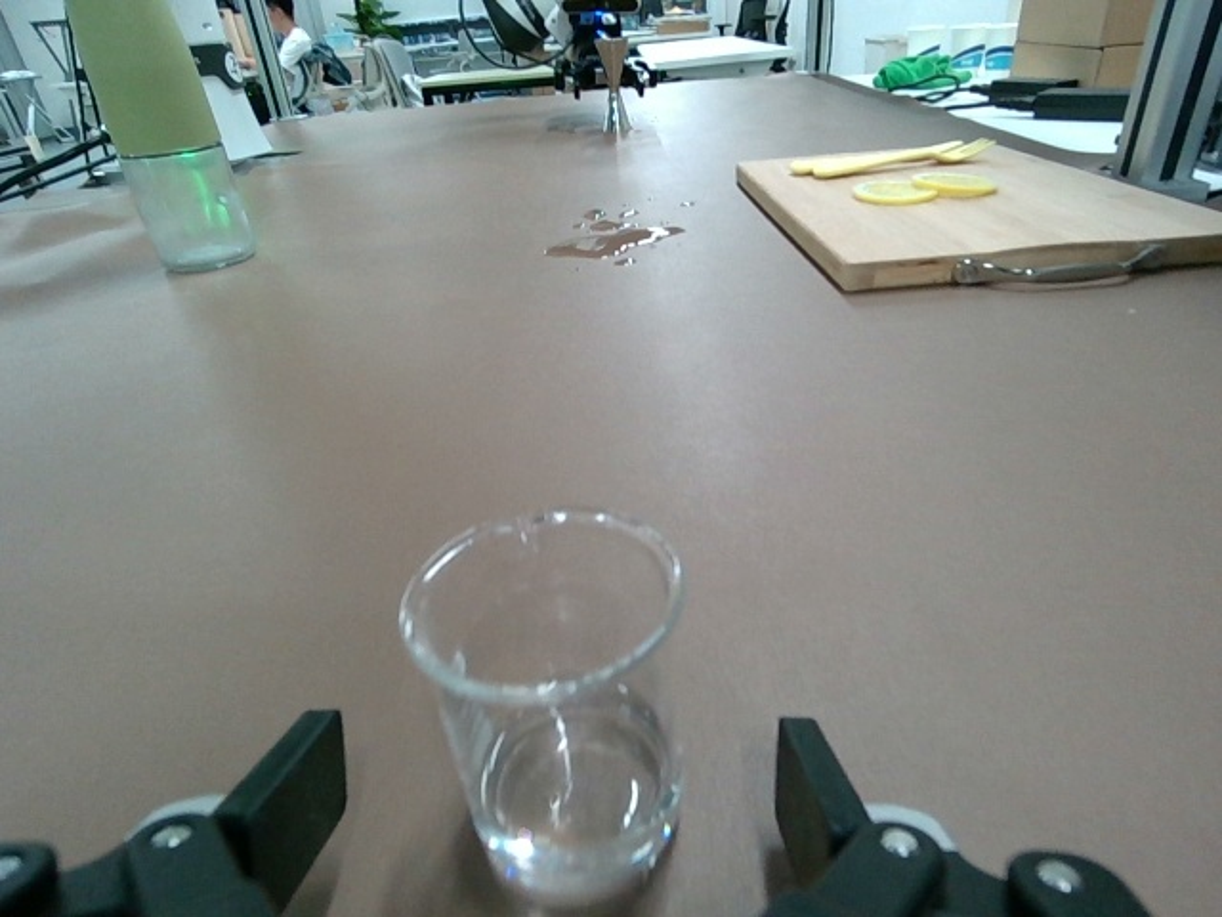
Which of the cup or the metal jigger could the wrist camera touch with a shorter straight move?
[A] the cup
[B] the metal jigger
A
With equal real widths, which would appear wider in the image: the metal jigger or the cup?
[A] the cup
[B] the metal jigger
A
